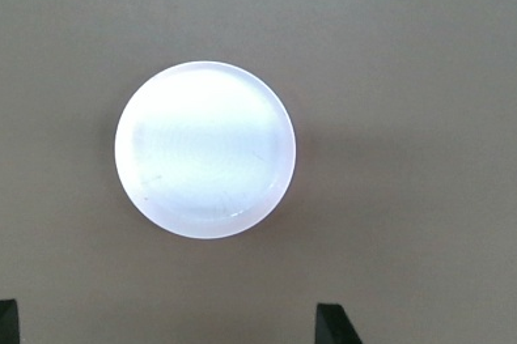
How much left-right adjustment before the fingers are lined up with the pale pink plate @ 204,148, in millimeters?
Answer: 14 mm to the right
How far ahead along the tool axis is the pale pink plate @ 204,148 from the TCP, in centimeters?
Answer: roughly 37.1 cm
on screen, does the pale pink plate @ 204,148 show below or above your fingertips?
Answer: above
